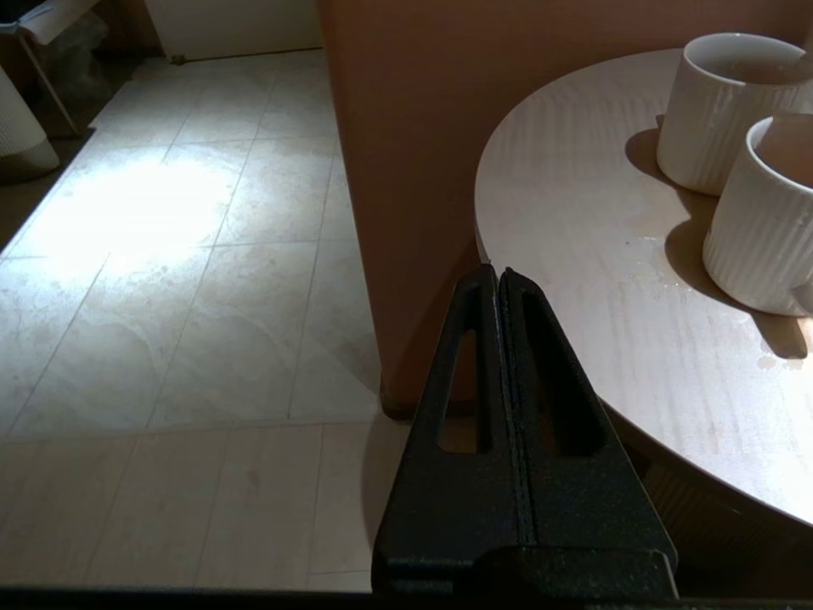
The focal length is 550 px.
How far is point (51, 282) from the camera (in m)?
1.557
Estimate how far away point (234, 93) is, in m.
2.301
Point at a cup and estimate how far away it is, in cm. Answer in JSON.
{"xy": [708, 123], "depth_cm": 39.6}
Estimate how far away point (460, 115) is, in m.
0.692
